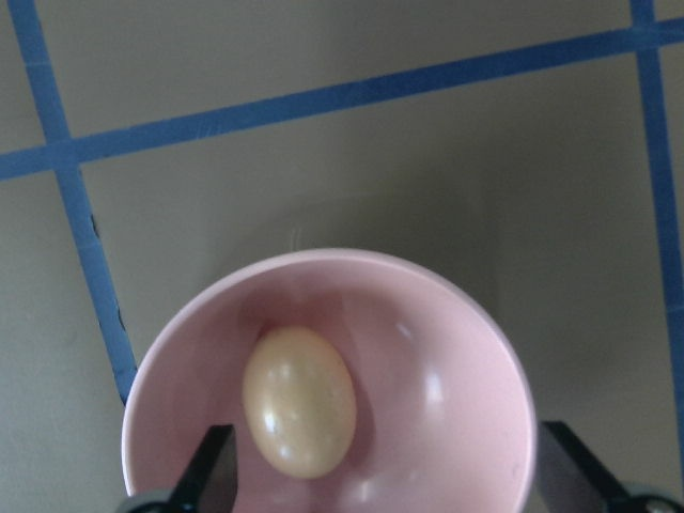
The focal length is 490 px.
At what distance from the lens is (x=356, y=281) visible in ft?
0.604

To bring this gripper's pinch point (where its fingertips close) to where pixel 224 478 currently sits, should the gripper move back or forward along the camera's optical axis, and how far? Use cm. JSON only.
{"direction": "back", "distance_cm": 2.8}

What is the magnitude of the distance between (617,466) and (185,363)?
20.5 cm

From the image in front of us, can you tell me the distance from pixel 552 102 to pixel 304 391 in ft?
0.510

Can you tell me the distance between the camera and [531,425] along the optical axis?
0.163 m

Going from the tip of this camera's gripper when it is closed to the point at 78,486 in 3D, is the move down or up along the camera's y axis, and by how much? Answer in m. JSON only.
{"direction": "down", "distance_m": 0.045}

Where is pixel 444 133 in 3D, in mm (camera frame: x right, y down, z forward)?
(40, -51, 206)

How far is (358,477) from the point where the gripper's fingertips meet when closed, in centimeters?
6.3

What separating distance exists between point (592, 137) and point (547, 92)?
0.028 metres

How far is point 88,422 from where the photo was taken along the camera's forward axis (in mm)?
215

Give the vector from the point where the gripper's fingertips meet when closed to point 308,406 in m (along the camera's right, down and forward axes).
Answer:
(-0.026, -0.001, 0.026)

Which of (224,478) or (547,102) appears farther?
(547,102)

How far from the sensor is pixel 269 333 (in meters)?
0.191

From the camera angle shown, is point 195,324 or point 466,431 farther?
point 466,431

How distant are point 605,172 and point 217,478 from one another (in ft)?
0.630

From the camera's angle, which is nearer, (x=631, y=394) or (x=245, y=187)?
(x=245, y=187)

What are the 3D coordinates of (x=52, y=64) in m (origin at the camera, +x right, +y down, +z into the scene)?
(-0.116, -0.075, 0.194)

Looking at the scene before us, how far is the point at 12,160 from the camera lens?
198 millimetres

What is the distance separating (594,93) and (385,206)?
100 mm

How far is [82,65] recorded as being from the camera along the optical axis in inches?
7.65

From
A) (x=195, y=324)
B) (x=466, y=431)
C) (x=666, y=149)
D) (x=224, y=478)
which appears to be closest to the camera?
(x=224, y=478)

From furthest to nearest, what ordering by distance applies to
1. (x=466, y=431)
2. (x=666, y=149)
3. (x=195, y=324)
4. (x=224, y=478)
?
1. (x=666, y=149)
2. (x=466, y=431)
3. (x=195, y=324)
4. (x=224, y=478)

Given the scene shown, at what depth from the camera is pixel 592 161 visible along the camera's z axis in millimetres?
211

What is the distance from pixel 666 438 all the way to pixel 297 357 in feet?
0.601

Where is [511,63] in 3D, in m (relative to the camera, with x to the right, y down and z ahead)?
(0.068, -0.079, 0.203)

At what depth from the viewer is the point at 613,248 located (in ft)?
0.715

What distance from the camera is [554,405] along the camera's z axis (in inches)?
8.95
